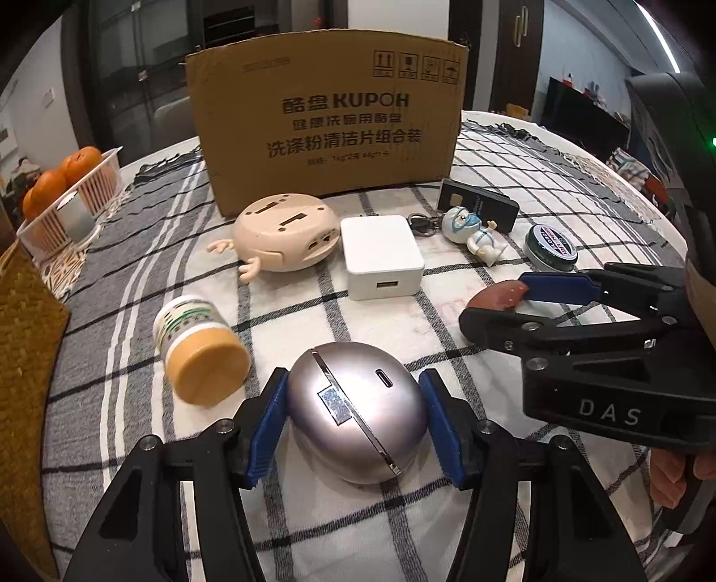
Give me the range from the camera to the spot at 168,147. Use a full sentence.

The spot at 168,147 is at a depth of 46.9cm.

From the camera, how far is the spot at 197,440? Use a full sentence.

From the viewpoint of this photo, the spot at 197,440 is 6.7cm away.

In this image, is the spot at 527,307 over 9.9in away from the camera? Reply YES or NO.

NO

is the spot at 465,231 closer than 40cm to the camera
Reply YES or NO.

YES

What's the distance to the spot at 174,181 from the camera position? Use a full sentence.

The spot at 174,181 sits 30.0cm from the camera.

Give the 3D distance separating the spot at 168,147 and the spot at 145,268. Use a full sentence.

The vector from the spot at 168,147 to the spot at 145,268 has a length of 52.2cm.

